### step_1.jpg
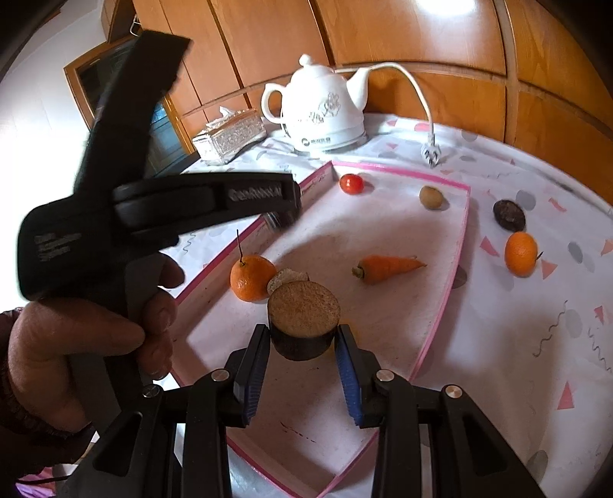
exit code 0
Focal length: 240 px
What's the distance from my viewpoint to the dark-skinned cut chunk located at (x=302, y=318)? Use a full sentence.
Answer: Measured from the camera, the dark-skinned cut chunk located at (x=302, y=318) is 4.3 inches away.
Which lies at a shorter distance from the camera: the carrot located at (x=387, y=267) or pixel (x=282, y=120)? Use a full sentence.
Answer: Between the carrot located at (x=387, y=267) and pixel (x=282, y=120), the one that comes first in depth is the carrot located at (x=387, y=267).
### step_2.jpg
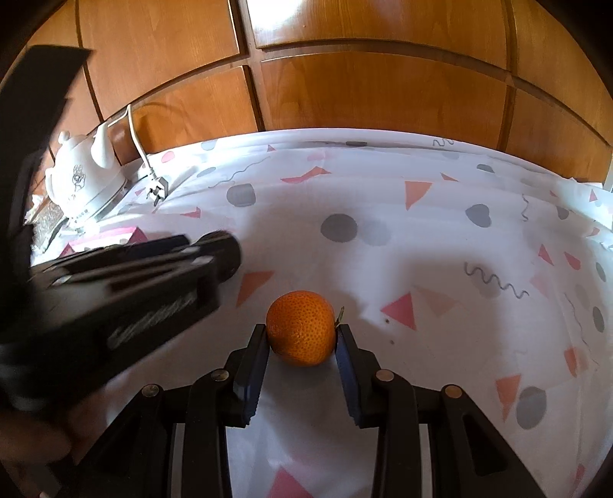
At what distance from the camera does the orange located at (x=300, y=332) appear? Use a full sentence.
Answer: The orange located at (x=300, y=332) has a depth from the camera of 4.0 inches.
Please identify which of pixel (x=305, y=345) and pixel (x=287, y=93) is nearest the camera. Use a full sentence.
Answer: Checking pixel (x=305, y=345) against pixel (x=287, y=93), the one with less depth is pixel (x=305, y=345).
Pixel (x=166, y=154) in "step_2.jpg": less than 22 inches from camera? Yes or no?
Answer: yes
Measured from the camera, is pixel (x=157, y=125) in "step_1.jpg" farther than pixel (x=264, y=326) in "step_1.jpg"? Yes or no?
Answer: yes
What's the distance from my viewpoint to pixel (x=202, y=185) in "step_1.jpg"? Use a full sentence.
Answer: From the lens, pixel (x=202, y=185) in "step_1.jpg" is about 2.6 inches away.
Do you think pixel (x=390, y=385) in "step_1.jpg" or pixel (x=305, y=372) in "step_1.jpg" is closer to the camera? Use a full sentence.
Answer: Checking pixel (x=390, y=385) in "step_1.jpg" against pixel (x=305, y=372) in "step_1.jpg", the one with less depth is pixel (x=390, y=385) in "step_1.jpg".
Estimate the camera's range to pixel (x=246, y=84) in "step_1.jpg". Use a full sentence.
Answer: Measured from the camera, pixel (x=246, y=84) in "step_1.jpg" is 23.1 inches away.
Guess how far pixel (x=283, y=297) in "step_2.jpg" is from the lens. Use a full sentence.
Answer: From where the picture was taken, pixel (x=283, y=297) in "step_2.jpg" is about 4.6 inches away.
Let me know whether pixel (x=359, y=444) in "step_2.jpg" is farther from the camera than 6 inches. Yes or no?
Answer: no
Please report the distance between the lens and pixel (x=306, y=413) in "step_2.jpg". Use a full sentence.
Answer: Seen from the camera, pixel (x=306, y=413) in "step_2.jpg" lies at a depth of 4.2 inches.
